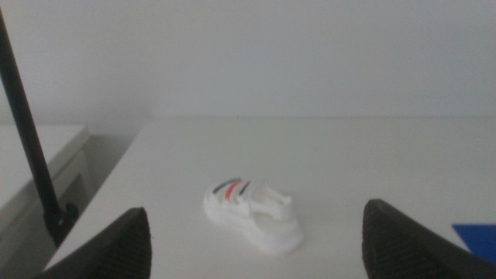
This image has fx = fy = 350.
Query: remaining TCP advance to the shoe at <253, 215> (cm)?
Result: Still 20.6 cm.
